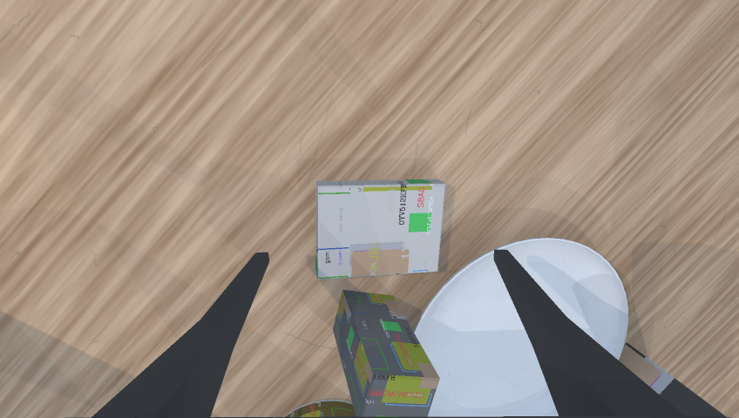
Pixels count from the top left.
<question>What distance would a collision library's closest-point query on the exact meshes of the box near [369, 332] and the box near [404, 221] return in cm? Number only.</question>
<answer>1</answer>
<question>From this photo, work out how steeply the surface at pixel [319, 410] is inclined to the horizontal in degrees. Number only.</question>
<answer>90</answer>
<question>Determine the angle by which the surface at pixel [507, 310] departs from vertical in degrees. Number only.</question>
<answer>90</answer>
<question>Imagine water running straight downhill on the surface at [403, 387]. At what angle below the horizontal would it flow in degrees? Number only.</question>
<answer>0</answer>
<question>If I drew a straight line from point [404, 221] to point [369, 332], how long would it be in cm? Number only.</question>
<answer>5</answer>
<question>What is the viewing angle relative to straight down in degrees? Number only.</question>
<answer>22</answer>
